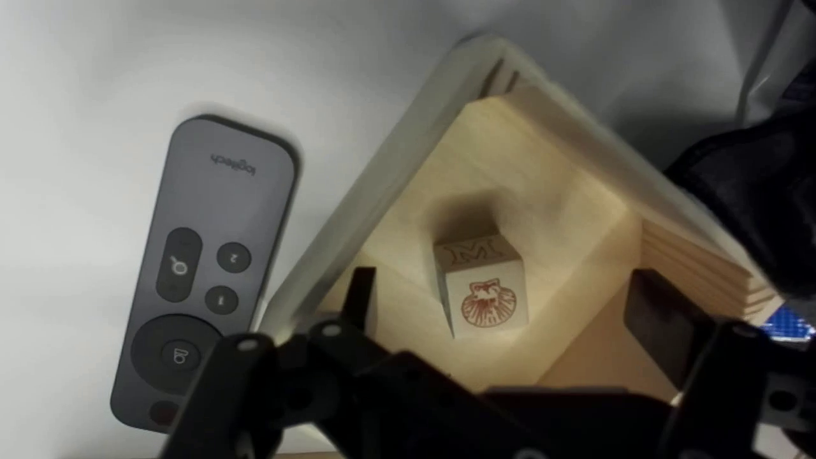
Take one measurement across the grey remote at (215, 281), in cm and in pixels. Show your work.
Actual size ≈ 4.6 cm
Opposite edges: (142, 264), (261, 292)
Apparent size = √((261 − 142)² + (292 − 264)²) = 122 px
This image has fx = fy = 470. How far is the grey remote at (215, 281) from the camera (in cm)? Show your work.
Distance = focal length × actual size ÷ apparent size = 470 × 4.6 ÷ 122 = 17.7 cm
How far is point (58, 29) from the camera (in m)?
0.159
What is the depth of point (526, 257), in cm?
20.7
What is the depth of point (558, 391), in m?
0.097
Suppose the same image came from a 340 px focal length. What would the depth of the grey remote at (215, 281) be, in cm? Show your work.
Distance = focal length × actual size ÷ apparent size = 340 × 4.6 ÷ 122 = 12.8 cm
